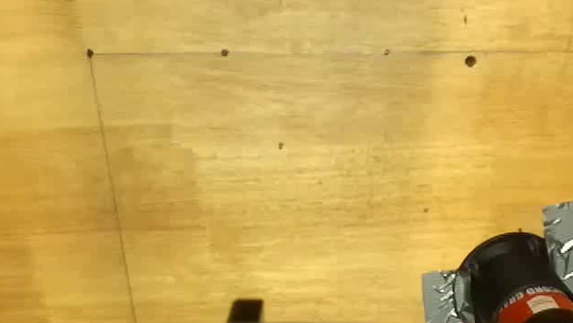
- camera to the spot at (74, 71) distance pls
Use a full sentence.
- The z-distance from the camera to the spot at (74, 71) is 53.7 centimeters.
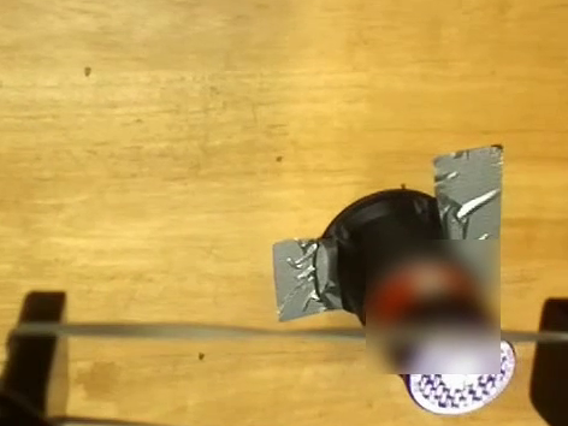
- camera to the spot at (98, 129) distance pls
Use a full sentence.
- The z-distance from the camera to the spot at (98, 129) is 56.7 centimeters.
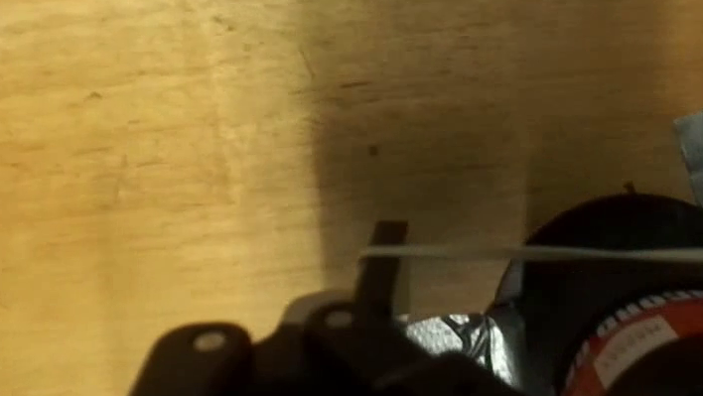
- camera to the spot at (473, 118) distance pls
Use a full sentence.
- The z-distance from the camera to the spot at (473, 118) is 25.4 centimeters.
